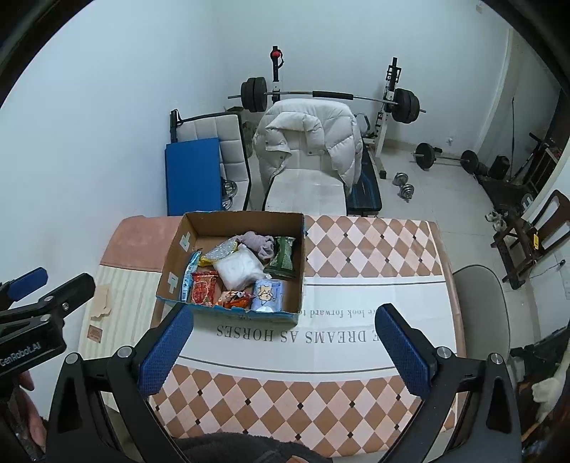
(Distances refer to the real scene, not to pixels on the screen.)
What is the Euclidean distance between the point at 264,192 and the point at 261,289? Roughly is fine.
About 98 centimeters
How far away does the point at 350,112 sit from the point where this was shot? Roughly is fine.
About 96 centimeters
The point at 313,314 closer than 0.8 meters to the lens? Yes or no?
Yes
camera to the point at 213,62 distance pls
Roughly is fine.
About 125 centimeters
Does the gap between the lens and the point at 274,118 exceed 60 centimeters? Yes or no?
Yes
